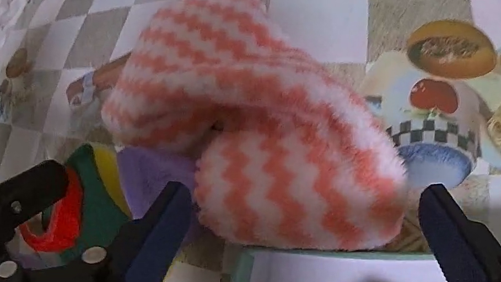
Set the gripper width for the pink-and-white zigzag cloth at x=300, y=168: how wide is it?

~7.4cm.

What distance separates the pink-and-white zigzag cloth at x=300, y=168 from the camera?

~12.4cm.

